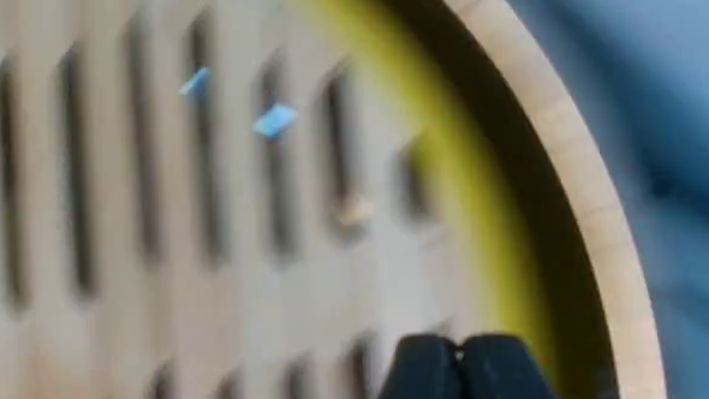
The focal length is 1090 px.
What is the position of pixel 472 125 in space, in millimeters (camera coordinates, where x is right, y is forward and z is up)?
(21, 194, 13)

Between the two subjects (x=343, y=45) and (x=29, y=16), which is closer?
(x=343, y=45)

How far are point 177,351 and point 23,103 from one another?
0.202 feet

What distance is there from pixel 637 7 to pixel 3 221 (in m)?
0.139

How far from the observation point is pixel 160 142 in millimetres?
234

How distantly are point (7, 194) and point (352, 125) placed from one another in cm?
7.7

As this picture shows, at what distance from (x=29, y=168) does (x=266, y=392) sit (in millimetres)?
69

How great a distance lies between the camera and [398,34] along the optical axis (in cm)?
19.6

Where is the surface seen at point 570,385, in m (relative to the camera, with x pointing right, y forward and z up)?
(0.038, 0.193, -0.033)

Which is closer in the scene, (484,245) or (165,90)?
(484,245)

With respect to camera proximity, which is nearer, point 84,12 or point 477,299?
point 477,299

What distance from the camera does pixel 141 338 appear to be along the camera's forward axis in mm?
231

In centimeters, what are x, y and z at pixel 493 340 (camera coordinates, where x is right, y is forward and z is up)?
(1.5, 11.5, -1.5)

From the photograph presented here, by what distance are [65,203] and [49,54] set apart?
0.103 ft

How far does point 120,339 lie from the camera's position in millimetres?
231

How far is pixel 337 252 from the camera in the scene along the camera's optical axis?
226 millimetres

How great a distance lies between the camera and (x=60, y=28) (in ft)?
0.756

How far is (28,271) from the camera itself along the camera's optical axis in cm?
23.5

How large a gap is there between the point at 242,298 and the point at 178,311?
1.3 cm

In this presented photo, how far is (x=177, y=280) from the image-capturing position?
231 mm

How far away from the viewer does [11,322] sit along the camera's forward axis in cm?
23.5
